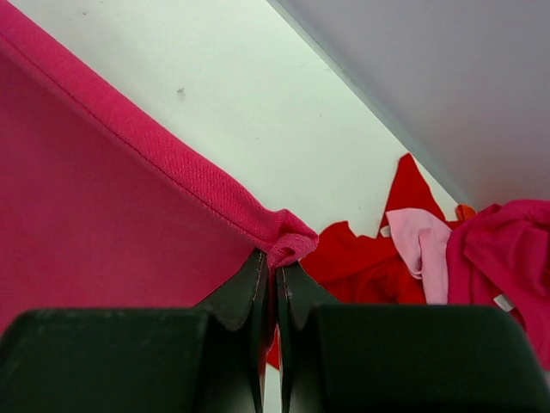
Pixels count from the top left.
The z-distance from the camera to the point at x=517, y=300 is 49.0 centimeters.
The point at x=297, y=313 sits 7.3 centimeters from the camera.
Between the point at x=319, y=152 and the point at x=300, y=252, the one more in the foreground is the point at x=300, y=252.
